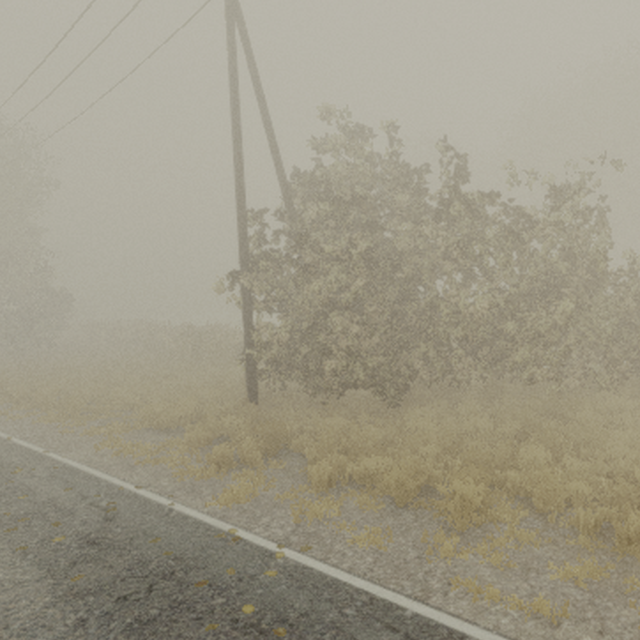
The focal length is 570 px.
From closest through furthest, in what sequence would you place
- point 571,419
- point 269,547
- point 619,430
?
1. point 269,547
2. point 619,430
3. point 571,419

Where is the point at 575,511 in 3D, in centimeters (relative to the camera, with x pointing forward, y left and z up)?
(742, -357, -268)

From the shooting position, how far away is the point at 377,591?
5623 millimetres

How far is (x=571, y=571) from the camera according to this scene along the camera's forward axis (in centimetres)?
571

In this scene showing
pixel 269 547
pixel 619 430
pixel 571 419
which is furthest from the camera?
pixel 571 419

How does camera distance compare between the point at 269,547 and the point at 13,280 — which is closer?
the point at 269,547

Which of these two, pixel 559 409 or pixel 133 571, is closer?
pixel 133 571

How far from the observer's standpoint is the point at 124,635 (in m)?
5.13

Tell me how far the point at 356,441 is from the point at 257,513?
2.69m

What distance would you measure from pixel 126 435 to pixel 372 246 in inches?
298

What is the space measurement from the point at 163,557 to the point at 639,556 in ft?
18.5

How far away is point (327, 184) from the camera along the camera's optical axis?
1525 centimetres

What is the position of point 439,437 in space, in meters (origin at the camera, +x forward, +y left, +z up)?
(10.60, -2.32, -2.30)

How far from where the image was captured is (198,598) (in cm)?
571

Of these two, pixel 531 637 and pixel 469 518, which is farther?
pixel 469 518

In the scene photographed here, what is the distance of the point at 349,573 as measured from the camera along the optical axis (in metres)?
6.07

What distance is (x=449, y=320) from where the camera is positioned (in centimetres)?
1299

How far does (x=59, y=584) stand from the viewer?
6253mm

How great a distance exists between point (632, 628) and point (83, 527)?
6.95 meters

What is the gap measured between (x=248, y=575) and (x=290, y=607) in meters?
0.90

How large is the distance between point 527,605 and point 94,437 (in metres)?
11.7
